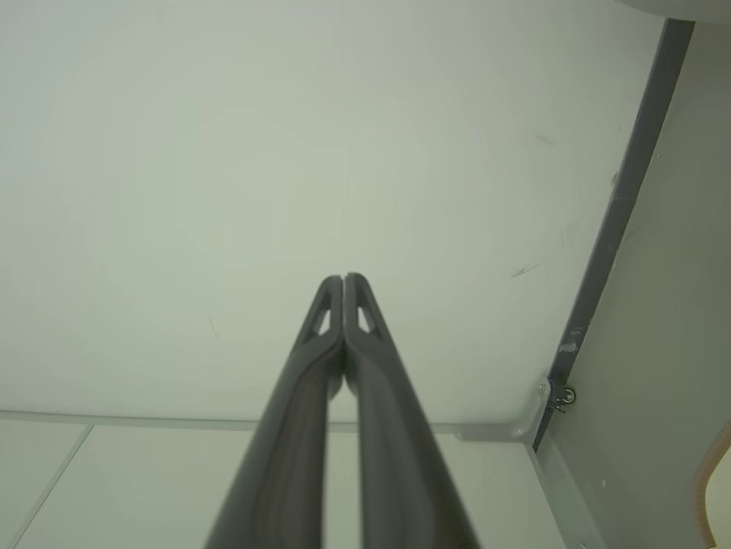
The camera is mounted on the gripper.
Q: What depth would a depth sensor at the camera report for the spot at (184,408)?
A: 1.87 m
B: 0.56 m
C: 3.43 m
D: 1.02 m
A: D: 1.02 m
Q: Tell me if the spot at (29,73) is nearer to the camera than 0.25 m.
A: No
B: Yes
A: A: No
Q: Compute the depth of the spot at (369,84) in camera coordinates.
A: 0.34 m
B: 0.67 m
A: B: 0.67 m
Q: Estimate the camera's range to the spot at (14,310).
A: 0.51 m
B: 0.83 m
C: 1.37 m
A: B: 0.83 m
Q: what depth is the spot at (613,496) at
A: 1.18 m
B: 0.82 m
A: B: 0.82 m
Q: What's the 3D distance the spot at (29,73) to the spot at (14,310)?
A: 0.57 m
B: 0.33 m
A: A: 0.57 m
Q: Q: distance between the spot at (184,408) and the spot at (262,357)?
A: 1.21 m
B: 0.77 m
C: 0.32 m
D: 0.50 m
A: C: 0.32 m
Q: What's the camera depth reading for the spot at (262,357)?
A: 0.95 m
B: 2.03 m
C: 0.44 m
A: A: 0.95 m
